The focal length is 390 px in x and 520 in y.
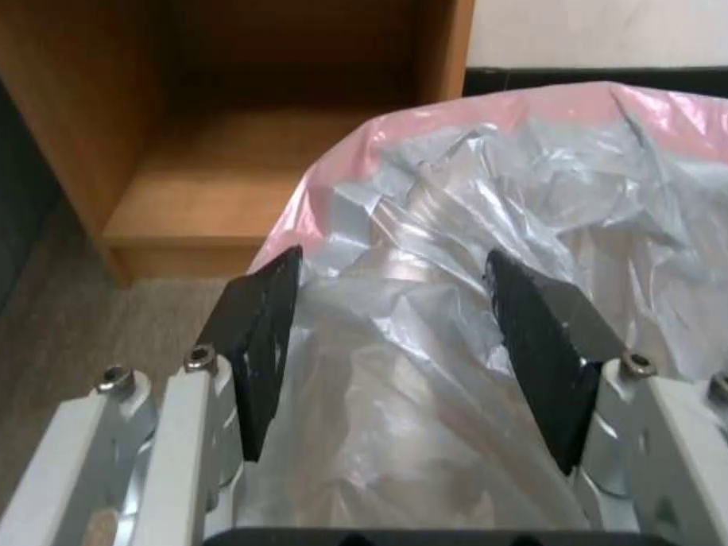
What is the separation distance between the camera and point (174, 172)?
1.564 ft

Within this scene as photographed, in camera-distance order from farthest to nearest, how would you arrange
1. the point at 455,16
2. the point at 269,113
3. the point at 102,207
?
the point at 269,113 → the point at 102,207 → the point at 455,16

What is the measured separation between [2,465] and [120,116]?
0.296 metres

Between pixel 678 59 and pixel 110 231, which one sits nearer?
pixel 110 231

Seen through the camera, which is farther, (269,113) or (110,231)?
(269,113)

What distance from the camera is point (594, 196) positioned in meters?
0.142

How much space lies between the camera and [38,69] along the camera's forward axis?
35.1 cm

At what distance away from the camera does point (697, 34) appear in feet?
1.936

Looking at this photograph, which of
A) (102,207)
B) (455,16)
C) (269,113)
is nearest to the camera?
(455,16)

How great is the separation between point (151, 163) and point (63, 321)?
172 mm

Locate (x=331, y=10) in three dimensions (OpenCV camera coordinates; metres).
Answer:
(-0.046, -0.282, 0.556)

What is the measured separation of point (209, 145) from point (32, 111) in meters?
0.184

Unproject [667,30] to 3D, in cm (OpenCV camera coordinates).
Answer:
(46.3, -27.8, 58.9)

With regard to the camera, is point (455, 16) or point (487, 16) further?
point (487, 16)

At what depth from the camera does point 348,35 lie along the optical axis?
0.576m

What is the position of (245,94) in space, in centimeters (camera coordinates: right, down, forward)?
(-17.1, -19.4, 56.2)

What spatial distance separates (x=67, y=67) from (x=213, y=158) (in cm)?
15.5

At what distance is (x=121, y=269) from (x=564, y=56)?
67.8 centimetres

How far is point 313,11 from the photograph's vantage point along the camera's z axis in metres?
0.558

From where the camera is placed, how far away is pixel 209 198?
1.494ft

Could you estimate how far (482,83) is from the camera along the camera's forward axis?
0.645 meters

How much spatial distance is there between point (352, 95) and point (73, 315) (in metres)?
0.407

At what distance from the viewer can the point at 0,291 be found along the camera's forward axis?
0.457 metres
